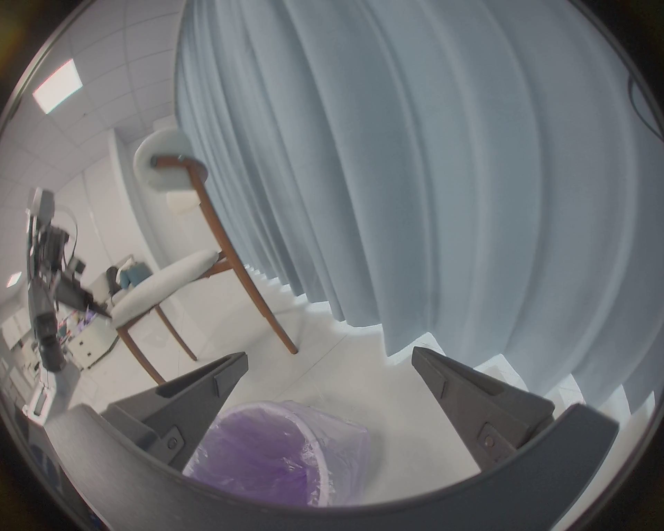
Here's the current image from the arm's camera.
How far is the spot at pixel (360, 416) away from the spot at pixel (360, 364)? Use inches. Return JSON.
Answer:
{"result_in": 6}
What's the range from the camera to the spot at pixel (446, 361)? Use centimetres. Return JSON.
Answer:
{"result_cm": 7}
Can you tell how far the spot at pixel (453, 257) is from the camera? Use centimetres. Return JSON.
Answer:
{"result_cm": 28}
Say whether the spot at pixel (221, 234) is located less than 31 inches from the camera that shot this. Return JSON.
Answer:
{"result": true}
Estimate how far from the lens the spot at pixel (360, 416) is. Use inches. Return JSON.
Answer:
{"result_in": 14}
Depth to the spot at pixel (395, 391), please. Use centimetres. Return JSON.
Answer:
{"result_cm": 37}
